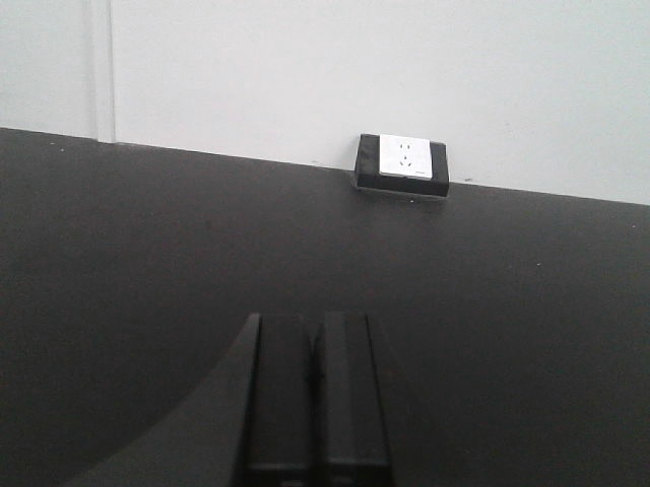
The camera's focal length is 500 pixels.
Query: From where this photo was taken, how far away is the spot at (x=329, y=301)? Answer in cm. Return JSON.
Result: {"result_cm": 47.3}
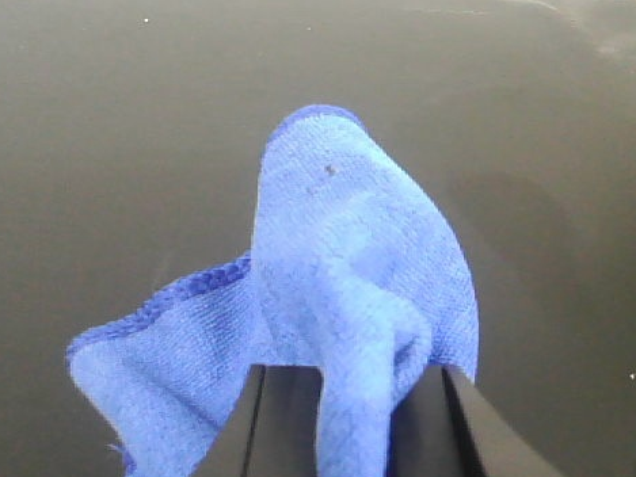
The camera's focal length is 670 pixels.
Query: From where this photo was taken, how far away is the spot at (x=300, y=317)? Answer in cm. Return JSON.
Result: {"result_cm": 12.4}
